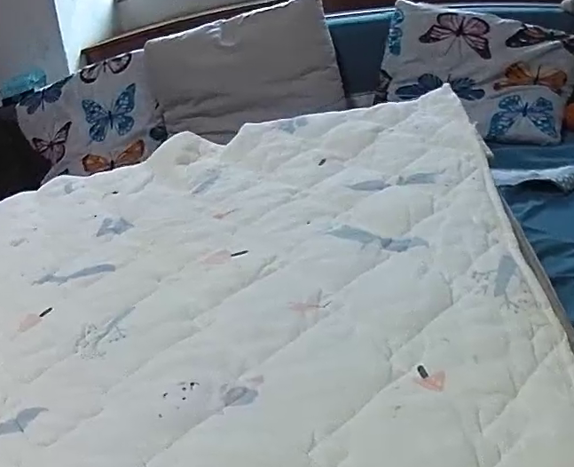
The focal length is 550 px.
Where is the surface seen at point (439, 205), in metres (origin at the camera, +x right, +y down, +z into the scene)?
(0.129, -0.025, 0.455)

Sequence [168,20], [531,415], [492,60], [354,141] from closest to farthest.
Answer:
[531,415] < [354,141] < [492,60] < [168,20]

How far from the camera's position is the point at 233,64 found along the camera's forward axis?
165.2 centimetres

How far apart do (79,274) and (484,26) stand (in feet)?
4.708

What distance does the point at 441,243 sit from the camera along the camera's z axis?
39.7 cm

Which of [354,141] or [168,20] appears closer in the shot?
[354,141]

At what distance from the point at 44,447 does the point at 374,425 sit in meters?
0.207

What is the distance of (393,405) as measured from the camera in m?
0.269

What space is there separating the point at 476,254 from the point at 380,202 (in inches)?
4.84

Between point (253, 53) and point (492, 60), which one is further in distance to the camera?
point (253, 53)

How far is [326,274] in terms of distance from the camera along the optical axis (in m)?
0.392

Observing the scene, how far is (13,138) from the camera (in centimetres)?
182.9

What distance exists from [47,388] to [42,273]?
196 mm

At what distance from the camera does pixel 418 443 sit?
24.2cm

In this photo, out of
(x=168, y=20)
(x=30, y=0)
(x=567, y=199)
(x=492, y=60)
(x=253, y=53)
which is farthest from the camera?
(x=168, y=20)

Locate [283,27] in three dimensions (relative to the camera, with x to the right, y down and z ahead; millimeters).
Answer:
(-40, -639, 1621)

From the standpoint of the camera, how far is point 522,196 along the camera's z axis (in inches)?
42.61

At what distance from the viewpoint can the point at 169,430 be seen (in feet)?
0.952

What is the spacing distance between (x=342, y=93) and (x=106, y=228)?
1.219m

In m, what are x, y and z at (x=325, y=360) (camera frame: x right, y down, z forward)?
(0.022, 0.073, 0.312)

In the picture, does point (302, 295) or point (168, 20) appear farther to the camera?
point (168, 20)

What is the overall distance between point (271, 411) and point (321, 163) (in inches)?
13.62

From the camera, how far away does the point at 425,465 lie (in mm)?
230
